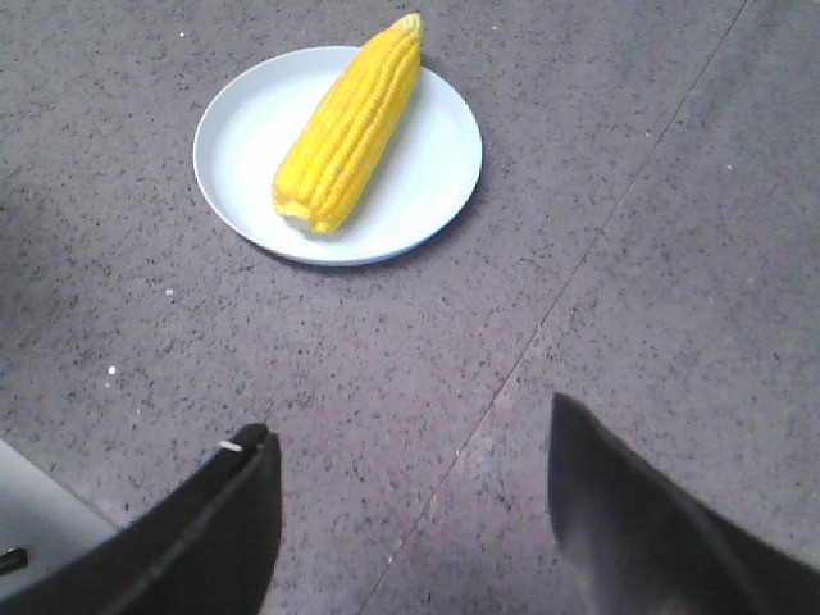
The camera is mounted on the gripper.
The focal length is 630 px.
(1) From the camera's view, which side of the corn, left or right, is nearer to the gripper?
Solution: Right.
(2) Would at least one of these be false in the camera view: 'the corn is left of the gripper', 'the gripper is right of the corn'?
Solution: No.
